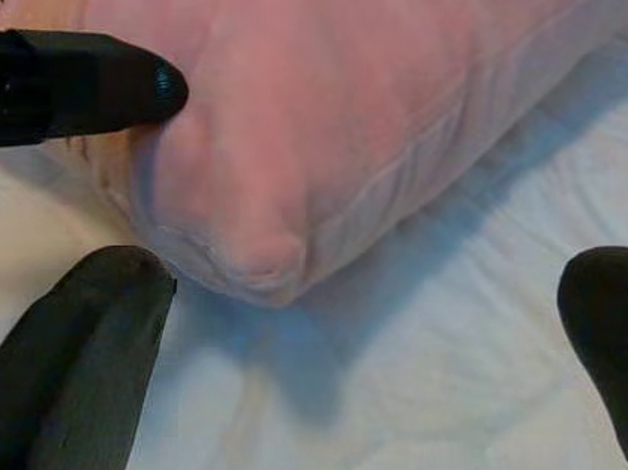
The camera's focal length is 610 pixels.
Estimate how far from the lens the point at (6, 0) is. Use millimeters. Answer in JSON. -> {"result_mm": 285}
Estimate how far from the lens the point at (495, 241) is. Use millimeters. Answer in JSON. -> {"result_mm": 283}
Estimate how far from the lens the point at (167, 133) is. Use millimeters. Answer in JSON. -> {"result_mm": 200}
